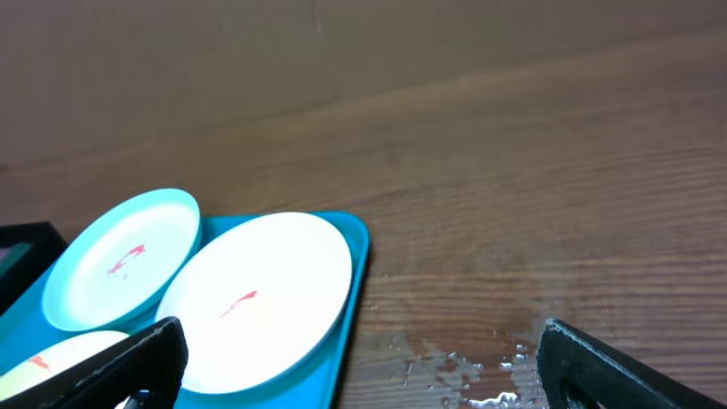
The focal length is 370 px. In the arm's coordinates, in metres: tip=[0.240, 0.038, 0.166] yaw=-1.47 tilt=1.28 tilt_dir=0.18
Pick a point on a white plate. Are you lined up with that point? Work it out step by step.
White plate: at (256, 300)
Spot straight below the gripper: below the picture
Error right in the picture ≈ -0.145 m
Error up in the picture ≈ 0.145 m
Picture right, in the arm's axes = (cos(yaw), sin(yaw)) = (cos(-1.47), sin(-1.47)) = (0.101, -0.995)
Picture up, in the arm's axes = (-sin(yaw), cos(yaw)) = (0.995, 0.101)
Move = error right × picture right + error up × picture up = -0.145 × (0.101, -0.995) + 0.145 × (0.995, 0.101) = (0.130, 0.159) m
Goal = tip + move = (0.240, 0.038) + (0.130, 0.159) = (0.370, 0.197) m
Distance to move = √(0.130² + 0.159²) = 0.205 m
Lined up (within 0.02 m)? 0.205 ≥ 0.02, so no
